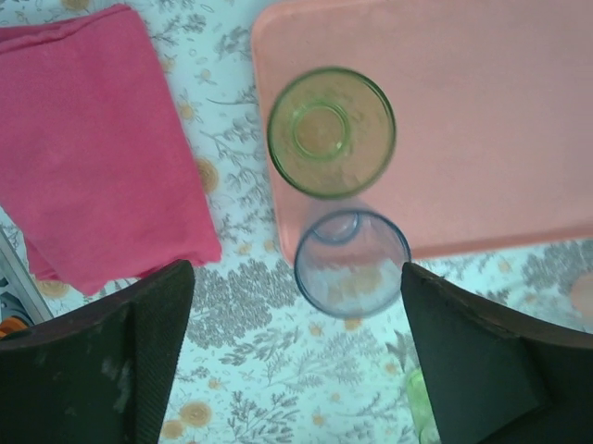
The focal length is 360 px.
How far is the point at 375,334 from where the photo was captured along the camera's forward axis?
432 mm

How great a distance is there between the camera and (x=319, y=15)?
340 millimetres

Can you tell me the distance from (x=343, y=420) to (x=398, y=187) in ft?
1.01

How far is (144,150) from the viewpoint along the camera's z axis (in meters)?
0.35

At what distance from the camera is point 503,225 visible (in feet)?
1.29

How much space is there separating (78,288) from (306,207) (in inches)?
9.70

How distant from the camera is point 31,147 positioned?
0.32m

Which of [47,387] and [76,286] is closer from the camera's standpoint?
[47,387]

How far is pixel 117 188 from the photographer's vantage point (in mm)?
343

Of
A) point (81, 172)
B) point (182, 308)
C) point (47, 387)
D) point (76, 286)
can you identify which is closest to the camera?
point (47, 387)

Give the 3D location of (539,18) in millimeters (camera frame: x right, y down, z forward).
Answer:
(235, -195, 342)

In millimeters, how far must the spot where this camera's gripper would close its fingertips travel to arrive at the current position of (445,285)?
59

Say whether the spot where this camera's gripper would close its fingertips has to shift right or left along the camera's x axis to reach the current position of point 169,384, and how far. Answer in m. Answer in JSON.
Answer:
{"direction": "left", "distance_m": 0.043}

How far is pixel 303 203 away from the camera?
38.7 cm

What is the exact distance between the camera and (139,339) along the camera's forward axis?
99 mm

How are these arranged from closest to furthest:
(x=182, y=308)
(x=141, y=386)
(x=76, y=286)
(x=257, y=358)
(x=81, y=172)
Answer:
(x=141, y=386)
(x=182, y=308)
(x=81, y=172)
(x=76, y=286)
(x=257, y=358)

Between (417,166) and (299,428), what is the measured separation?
0.36m

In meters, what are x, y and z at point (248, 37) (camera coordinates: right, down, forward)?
(-0.043, -0.179, 0.348)

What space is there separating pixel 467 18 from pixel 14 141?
43.1cm

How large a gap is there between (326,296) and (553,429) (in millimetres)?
209

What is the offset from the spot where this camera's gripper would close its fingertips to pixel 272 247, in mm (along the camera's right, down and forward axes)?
(-24, 9, 255)

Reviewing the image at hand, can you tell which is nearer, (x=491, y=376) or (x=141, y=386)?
(x=491, y=376)

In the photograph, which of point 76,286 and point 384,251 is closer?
point 384,251

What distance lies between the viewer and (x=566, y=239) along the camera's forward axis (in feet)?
1.30

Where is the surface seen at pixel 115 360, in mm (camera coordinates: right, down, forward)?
(-43, 33, 87)

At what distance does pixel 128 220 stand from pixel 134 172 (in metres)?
0.05

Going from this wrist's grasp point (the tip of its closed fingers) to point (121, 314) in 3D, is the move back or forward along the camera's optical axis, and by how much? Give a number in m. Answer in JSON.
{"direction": "back", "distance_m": 0.059}
